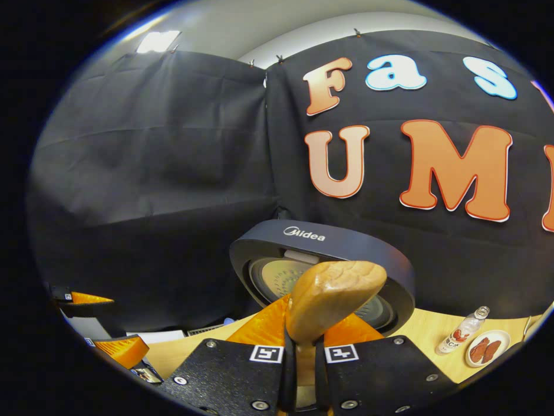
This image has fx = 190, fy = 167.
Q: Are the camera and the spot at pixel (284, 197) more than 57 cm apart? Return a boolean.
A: true
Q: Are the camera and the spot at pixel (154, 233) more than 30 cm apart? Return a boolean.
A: true
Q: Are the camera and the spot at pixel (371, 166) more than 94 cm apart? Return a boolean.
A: false
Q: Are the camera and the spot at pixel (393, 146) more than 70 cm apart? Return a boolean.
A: false
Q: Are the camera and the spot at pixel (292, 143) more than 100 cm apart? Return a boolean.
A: false
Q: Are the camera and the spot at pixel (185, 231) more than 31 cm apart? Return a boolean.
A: true
